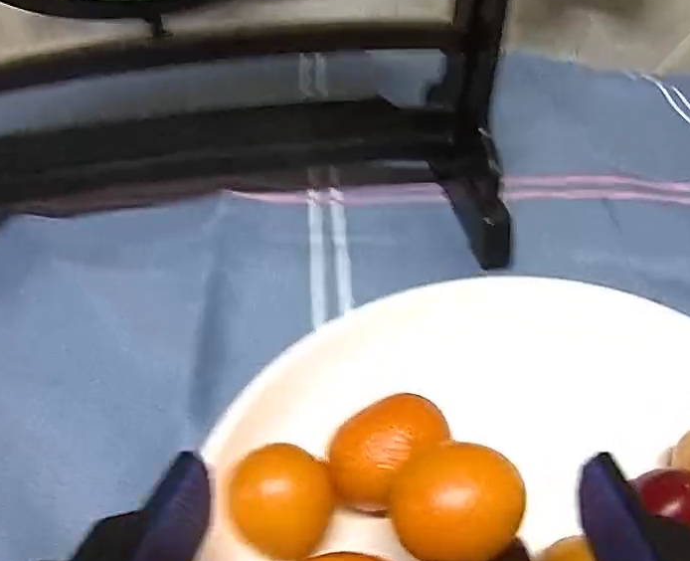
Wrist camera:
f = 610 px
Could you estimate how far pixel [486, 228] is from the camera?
It's about 0.32 meters away.

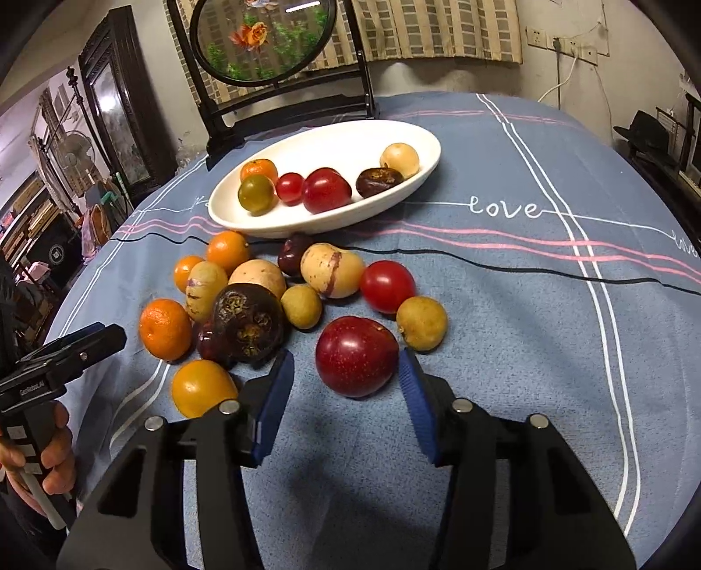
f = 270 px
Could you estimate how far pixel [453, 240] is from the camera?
It's about 0.18 meters away.

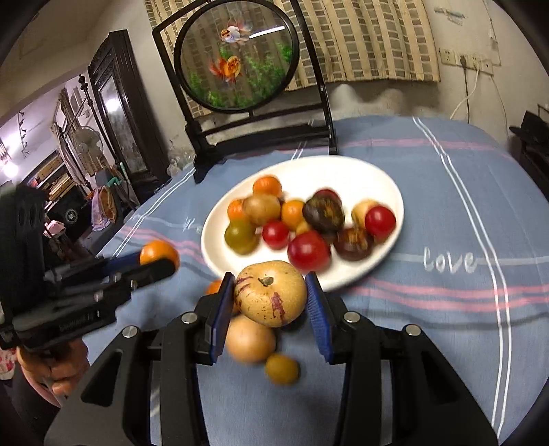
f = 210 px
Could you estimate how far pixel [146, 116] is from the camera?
It's about 1.22 meters away.

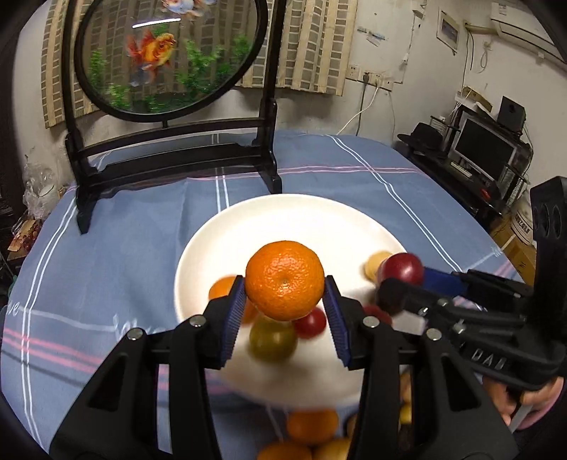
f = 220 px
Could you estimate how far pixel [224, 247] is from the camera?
It's about 0.24 meters away.

